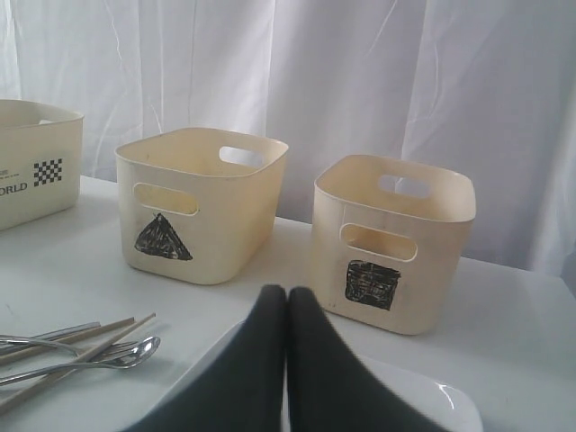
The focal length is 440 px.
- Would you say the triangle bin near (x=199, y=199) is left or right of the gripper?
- Left
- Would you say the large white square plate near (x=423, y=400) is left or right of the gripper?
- Right
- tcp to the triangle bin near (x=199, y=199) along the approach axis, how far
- Approx. 359 mm
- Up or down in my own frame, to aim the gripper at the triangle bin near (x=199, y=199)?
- Down
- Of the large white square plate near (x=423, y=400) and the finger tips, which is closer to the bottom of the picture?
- The large white square plate near (x=423, y=400)
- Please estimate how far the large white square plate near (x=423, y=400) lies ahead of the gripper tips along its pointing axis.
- Approx. 215 mm
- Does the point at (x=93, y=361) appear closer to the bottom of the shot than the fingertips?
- Yes
